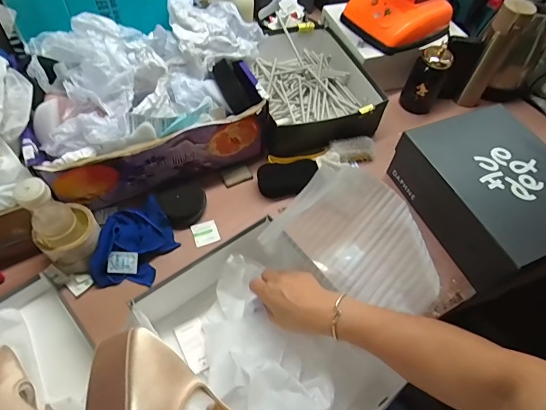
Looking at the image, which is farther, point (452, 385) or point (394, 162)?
point (394, 162)

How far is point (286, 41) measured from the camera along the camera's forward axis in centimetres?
88.6

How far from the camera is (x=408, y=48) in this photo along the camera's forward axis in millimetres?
836

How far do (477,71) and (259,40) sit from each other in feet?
1.653

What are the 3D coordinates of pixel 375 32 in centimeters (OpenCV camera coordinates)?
(22.8, -38.4, 83.1)

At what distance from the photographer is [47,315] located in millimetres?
581

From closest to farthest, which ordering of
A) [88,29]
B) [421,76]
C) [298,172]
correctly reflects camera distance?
[88,29] → [298,172] → [421,76]

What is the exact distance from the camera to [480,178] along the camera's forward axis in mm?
651

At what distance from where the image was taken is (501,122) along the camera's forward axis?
2.195ft

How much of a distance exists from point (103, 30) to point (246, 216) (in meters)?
0.388

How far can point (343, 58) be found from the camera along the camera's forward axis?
2.855 feet

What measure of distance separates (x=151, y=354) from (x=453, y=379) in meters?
0.306

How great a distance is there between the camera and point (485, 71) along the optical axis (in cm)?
84.6

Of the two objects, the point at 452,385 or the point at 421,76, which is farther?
the point at 421,76

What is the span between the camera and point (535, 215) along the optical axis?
2.008ft

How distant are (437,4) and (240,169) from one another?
0.601 meters

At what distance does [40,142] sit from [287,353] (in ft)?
1.699

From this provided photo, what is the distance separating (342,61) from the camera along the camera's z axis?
879 mm

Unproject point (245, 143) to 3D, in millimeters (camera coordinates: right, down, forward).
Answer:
(-54, -119, 731)

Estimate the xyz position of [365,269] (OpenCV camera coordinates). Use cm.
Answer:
(13.3, 9.3, 53.9)

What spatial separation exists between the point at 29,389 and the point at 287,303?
0.359m

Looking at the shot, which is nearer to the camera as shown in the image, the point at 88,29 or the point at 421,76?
the point at 88,29

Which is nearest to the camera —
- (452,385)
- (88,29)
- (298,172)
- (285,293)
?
(452,385)
